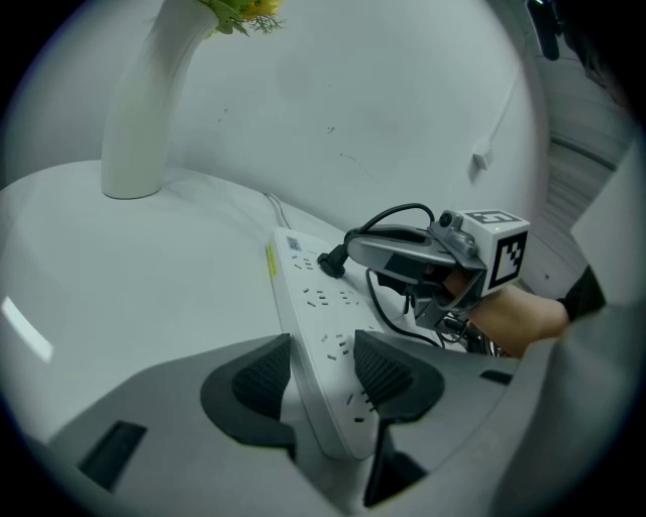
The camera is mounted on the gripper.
[INFO] estimated depth of the black plug: 14 centimetres
